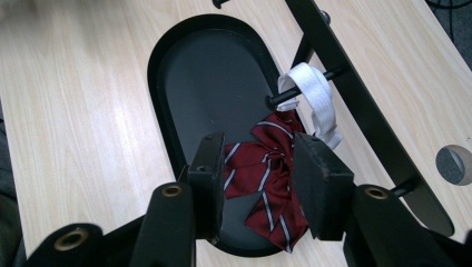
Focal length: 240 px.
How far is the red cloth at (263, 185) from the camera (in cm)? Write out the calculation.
Real size ≈ 13.2 cm
Edge pixels: (261, 121), (266, 236)
Size in the image = √((266 - 261)² + (236 - 121)²) = 115 px
Depth = focal length · real size / size in the image = 240 · 13.2 / 115 = 27.5 cm
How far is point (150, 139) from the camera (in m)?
0.311
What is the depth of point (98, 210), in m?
0.293
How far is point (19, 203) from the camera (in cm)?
29.7
